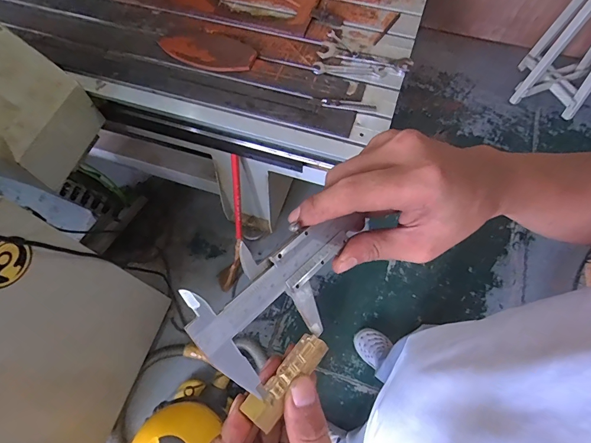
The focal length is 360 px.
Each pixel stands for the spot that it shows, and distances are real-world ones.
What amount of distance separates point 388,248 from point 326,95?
2.591ft

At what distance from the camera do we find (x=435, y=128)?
1.829m

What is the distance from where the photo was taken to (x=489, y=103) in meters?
1.855

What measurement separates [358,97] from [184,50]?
0.507 metres

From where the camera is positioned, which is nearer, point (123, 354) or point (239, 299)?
point (239, 299)

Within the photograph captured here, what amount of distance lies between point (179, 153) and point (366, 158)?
1.322 meters

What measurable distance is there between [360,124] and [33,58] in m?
0.801

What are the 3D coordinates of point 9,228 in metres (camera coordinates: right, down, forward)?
(-0.509, 0.013, 0.638)

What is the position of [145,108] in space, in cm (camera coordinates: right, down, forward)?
(-40.9, -30.8, 98.1)

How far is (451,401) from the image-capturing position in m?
0.318

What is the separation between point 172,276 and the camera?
1.534 metres

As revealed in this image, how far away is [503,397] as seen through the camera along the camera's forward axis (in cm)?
27.6

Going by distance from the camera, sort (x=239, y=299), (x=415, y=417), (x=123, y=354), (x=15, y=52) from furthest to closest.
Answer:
(x=123, y=354) > (x=15, y=52) > (x=415, y=417) > (x=239, y=299)

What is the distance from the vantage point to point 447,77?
6.237 ft

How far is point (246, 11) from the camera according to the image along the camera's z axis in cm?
106.5

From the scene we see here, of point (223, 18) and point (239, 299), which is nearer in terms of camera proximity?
point (239, 299)

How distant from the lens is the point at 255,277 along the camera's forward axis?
19.5 cm

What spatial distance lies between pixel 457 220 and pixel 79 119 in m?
1.101

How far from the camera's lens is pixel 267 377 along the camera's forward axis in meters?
0.206

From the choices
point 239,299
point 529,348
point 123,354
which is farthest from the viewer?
point 123,354

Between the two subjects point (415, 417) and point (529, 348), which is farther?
point (415, 417)

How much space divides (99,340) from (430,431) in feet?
3.248

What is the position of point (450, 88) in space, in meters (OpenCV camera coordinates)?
(0.810, -0.693, 1.875)
